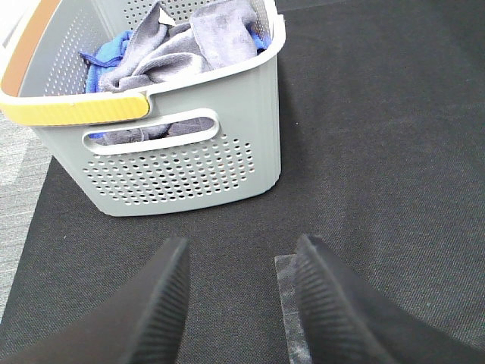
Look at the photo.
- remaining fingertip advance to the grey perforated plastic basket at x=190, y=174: 256 millimetres.
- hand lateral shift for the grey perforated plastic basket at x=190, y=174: Left by 49 millimetres.
